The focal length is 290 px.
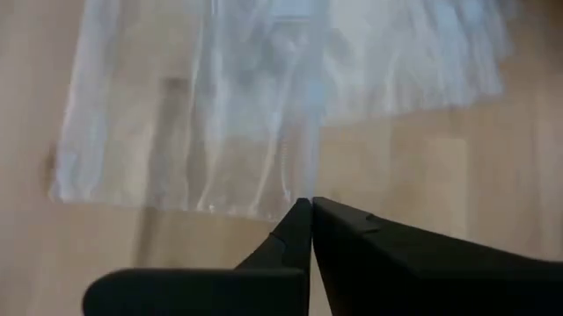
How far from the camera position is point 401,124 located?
16.2 cm

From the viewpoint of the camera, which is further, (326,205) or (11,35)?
(11,35)

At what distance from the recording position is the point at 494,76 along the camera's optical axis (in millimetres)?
169

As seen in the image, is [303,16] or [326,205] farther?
[303,16]

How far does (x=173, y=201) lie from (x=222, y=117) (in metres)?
0.052

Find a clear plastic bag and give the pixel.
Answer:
(201,114)

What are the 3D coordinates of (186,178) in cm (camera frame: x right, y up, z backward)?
(-5.2, -1.0, -15.2)

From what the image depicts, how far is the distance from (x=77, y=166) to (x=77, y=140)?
0.014m

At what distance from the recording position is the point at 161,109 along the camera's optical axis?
0.157 m

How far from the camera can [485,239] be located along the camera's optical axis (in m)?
0.155

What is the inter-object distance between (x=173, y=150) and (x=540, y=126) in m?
0.213

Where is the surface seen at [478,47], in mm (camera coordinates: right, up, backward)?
(117, 67, -169)

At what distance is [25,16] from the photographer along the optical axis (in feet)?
0.527

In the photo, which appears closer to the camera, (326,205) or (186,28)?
(326,205)

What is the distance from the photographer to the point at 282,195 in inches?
6.02

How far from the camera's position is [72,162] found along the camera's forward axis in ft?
0.492

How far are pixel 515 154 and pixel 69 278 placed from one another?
251 mm

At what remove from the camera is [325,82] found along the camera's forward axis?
0.533 feet
